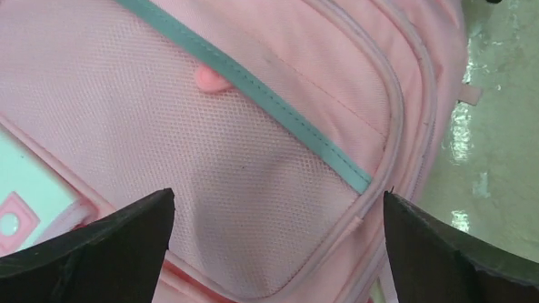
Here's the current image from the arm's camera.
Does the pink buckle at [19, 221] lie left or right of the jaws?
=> left
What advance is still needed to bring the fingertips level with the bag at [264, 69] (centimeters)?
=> 5.5
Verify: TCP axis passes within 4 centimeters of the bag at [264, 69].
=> yes
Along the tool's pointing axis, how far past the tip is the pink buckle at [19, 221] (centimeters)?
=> 1.4
